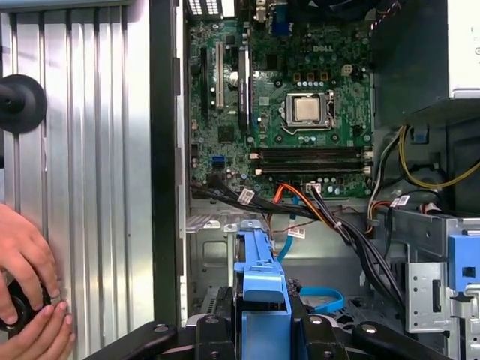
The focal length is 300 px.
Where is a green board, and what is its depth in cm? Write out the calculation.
Position in the image: (310, 56)
Endpoints: (190, 108), (371, 110)
Span in pixels = sqrt((371 - 190)^2 + (110 - 108)^2) = 181 px
Actual span: about 24.3 cm
Distance from the camera = focal length * actual span / span in pixels = 300 * 24.3 / 181 = 40.3 cm
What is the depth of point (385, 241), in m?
0.345
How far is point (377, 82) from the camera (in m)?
0.396
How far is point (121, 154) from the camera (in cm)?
42.0
